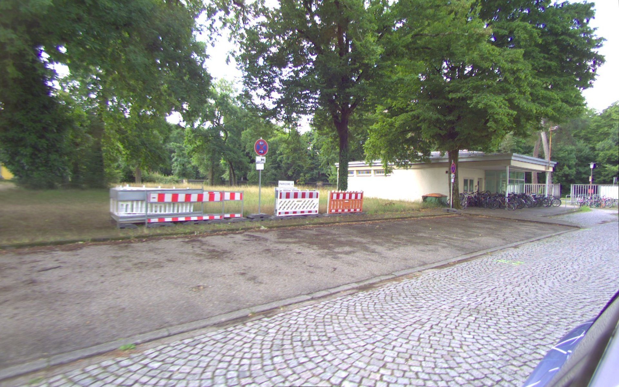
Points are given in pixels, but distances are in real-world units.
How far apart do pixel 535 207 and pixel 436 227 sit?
17.6 metres

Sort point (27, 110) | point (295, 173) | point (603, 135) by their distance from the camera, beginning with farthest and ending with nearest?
point (603, 135) > point (295, 173) > point (27, 110)

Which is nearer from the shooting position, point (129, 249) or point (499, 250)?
point (129, 249)

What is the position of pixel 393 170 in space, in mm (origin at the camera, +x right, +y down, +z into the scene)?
(8260, -1767, 29900)

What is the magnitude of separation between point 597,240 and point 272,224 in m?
10.6

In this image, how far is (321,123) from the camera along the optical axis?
1532cm

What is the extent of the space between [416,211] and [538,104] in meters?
7.61

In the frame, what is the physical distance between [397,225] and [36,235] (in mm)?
11021

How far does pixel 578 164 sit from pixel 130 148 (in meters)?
80.0

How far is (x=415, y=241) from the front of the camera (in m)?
9.25

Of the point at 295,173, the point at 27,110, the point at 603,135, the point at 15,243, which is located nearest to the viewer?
the point at 15,243

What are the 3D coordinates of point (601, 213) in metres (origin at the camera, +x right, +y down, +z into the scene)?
(20.54, 1.60, 22.17)

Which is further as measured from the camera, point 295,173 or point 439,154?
point 295,173

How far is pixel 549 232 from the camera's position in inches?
486

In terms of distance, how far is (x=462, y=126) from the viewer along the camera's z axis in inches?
672

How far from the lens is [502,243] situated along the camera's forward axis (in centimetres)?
946

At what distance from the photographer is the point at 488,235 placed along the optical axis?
10.8 meters

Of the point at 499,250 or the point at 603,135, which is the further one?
the point at 603,135

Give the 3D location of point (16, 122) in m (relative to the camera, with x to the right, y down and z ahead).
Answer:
(-8.83, -2.00, 9.79)

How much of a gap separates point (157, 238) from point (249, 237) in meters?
2.34

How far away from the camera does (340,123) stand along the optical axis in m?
15.3

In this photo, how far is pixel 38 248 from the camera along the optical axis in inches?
268

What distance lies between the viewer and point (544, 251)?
8416 mm
